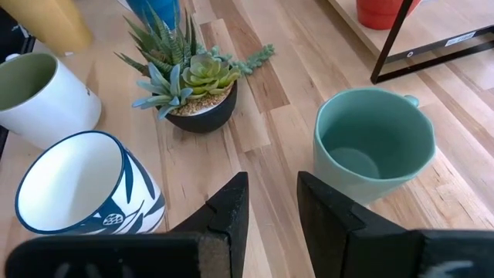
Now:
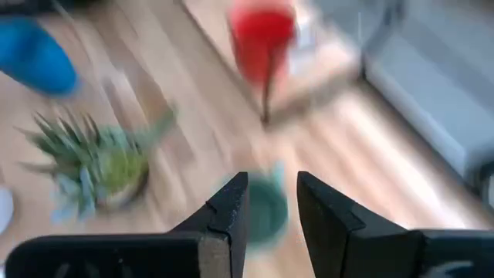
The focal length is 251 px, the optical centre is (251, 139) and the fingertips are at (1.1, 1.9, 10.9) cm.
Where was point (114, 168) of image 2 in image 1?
[205, 75]
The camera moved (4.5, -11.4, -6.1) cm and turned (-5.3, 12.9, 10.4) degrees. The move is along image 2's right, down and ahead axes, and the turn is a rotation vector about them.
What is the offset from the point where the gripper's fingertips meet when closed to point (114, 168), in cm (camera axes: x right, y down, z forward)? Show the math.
Same point in image 1: (205, 75)
Lens distortion: small
Corrected for the turn = (205, 75) rotated by (5.3, -12.9, -10.4) degrees = (126, 60)
Disparity in y = 60 - 168 = -108 px
Pixels from centre = 60 - 139 = -79 px
Depth = (focal length * move down - pixels from centre * move ahead) / disparity = (251 * (-11.4) - (-79) * (-6.1)) / (-108) = (-2861.4 - 481.9) / (-108) = -3343.3 / (-108) = 31.0 cm
Right of the camera = (x - centre x) * depth / focal length = (114 - 251) * 31.0 / 251 = -16.9 cm
Down from the camera = (y - centre y) * depth / focal length = (168 - 139) * 31.0 / 251 = 3.6 cm
Offset = (right, down, depth) - fingertips = (-16.9, 3.6, 31.0) - (1.1, 1.9, 10.9) = (-18.0, 1.7, 20.1) cm
Would the fingertips close on that exact spot? no
